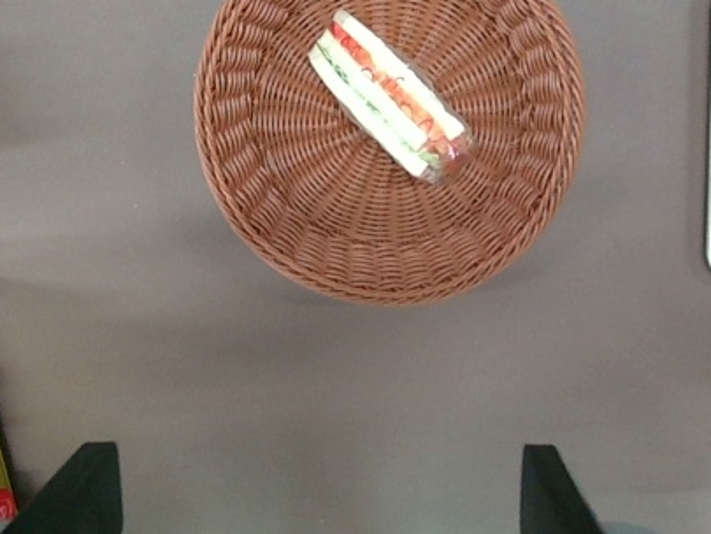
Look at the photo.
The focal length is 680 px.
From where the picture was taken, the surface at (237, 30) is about 49.9 cm away.
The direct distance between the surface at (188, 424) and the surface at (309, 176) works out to 27.4 cm.
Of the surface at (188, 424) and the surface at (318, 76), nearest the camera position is the surface at (318, 76).
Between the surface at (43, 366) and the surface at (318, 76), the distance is 37.9 cm.
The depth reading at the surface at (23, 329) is 64.1 cm.
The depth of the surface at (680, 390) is 62.5 cm.
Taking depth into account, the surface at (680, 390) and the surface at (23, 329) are 61.1 cm apart.
